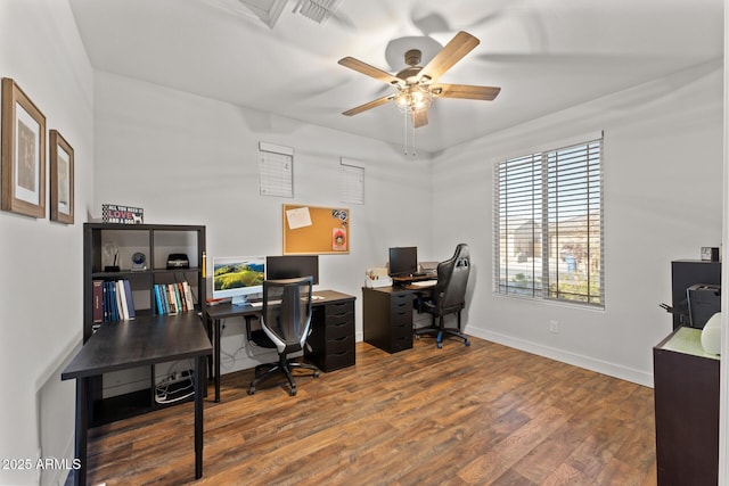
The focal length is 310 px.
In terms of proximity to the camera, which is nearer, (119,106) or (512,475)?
(512,475)

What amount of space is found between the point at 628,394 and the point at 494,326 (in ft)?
4.89

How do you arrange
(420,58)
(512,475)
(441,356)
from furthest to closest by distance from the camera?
(441,356)
(420,58)
(512,475)

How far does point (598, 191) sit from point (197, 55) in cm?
372

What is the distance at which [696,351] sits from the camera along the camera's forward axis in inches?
56.6

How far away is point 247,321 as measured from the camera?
299 centimetres

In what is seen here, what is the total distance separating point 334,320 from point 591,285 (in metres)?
2.62

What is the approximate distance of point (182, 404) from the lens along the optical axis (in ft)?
8.22

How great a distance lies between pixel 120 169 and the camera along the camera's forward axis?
8.52 ft

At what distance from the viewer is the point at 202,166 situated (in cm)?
298

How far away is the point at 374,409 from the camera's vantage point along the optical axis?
2.42 meters

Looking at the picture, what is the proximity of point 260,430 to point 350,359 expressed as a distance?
1235 mm

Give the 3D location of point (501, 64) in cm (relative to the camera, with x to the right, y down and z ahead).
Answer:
(105, -137, 241)

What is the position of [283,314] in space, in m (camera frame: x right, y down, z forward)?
(-0.68, 0.60, 2.63)

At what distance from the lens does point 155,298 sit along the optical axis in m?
2.45

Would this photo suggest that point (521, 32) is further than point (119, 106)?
No

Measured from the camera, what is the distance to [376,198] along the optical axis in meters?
4.23

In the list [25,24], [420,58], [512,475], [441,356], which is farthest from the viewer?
[441,356]

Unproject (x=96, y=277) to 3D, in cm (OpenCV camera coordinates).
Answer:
(-192, 24, 225)

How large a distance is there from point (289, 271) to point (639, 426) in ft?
9.92

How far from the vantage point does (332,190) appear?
382 cm

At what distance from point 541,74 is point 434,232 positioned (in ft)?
8.43

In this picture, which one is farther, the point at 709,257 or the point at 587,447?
the point at 709,257
